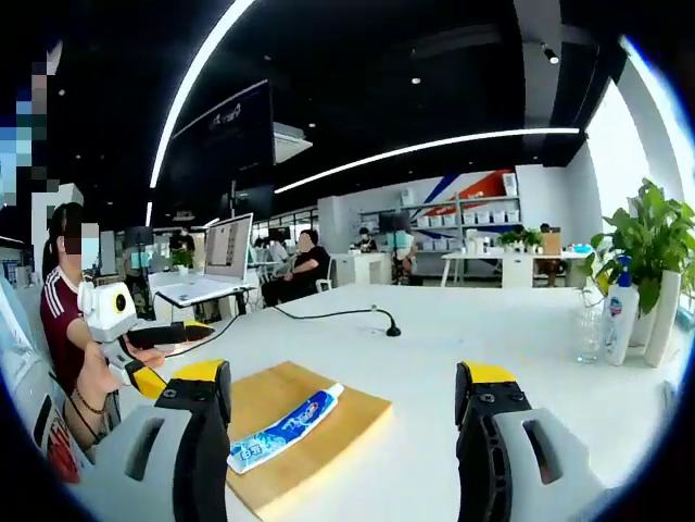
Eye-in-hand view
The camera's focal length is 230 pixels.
Who is nearer to the camera, point (413, 346) or the toothpaste at (285, 425)?
The toothpaste at (285, 425)
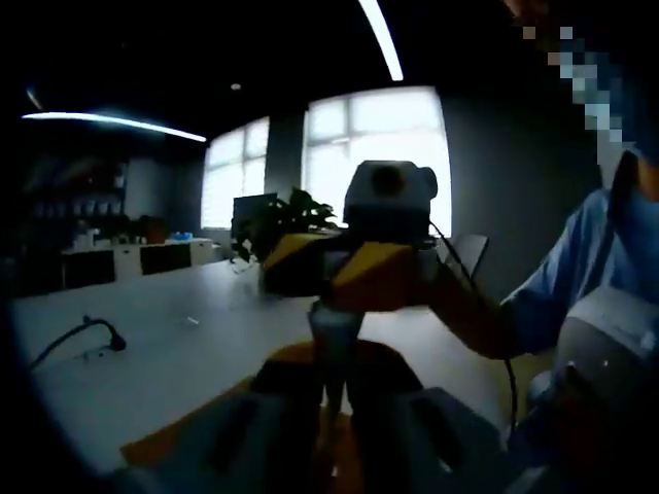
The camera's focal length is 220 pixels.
Who is nearer to the camera, the potted plant at (276, 220) or point (444, 172)?
The potted plant at (276, 220)
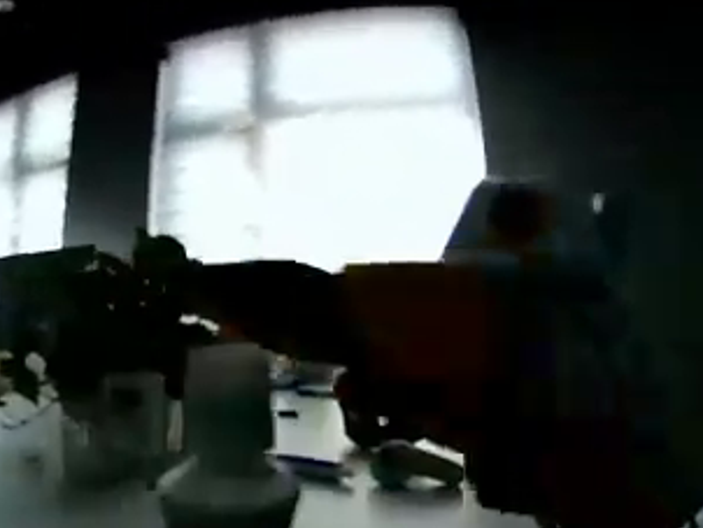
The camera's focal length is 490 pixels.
Who is nearer to the camera, point (212, 177) or point (415, 457)?
Point (415, 457)
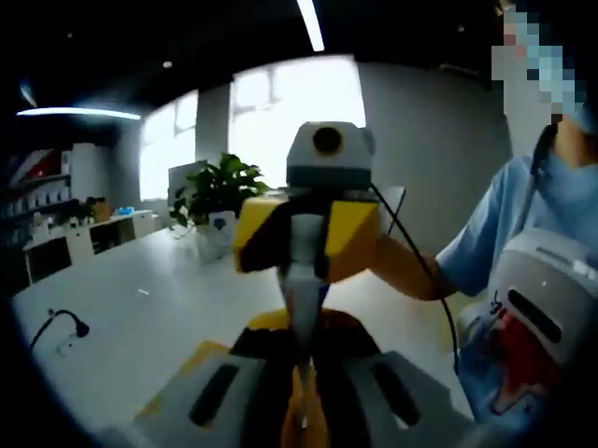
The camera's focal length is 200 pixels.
Who is nearer to the camera, point (222, 119) or point (304, 129)?
Point (304, 129)
